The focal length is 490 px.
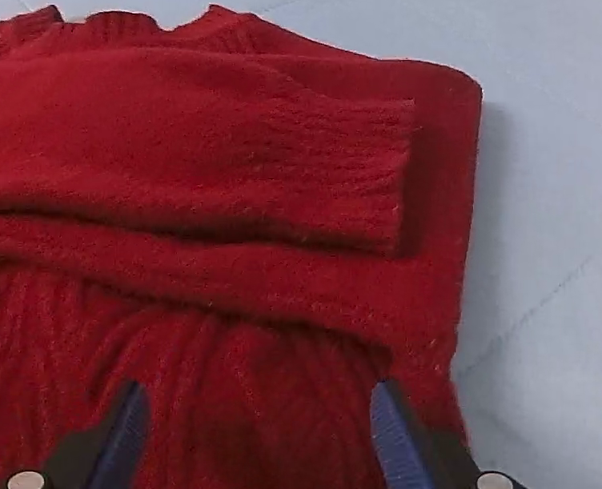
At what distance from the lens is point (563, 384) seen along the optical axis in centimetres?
15.4

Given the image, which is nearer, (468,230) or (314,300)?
(314,300)

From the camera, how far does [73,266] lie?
0.161m

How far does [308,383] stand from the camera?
142 mm

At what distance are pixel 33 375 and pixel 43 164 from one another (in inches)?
3.29

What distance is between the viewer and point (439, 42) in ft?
0.926

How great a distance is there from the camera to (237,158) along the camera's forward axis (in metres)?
0.180

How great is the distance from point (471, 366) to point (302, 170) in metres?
0.092

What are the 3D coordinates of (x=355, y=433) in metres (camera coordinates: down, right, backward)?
(0.053, 0.016, -0.133)

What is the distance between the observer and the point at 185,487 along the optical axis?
12.3 centimetres

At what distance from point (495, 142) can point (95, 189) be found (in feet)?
0.601

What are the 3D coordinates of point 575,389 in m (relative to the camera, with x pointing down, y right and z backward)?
(0.050, 0.100, -0.152)

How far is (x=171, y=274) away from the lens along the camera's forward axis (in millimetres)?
159

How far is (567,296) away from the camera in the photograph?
0.578 ft

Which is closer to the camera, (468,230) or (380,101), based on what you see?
(468,230)

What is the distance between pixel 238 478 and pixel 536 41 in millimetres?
319

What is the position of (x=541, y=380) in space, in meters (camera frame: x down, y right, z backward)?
(0.046, 0.086, -0.155)

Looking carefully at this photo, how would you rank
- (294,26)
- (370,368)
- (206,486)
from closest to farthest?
1. (206,486)
2. (370,368)
3. (294,26)

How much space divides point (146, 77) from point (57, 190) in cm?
6.8

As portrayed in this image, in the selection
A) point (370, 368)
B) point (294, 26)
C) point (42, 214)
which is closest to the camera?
point (370, 368)

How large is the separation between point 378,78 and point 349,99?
0.079 feet

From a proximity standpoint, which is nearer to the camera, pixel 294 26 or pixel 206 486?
pixel 206 486

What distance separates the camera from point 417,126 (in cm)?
20.2
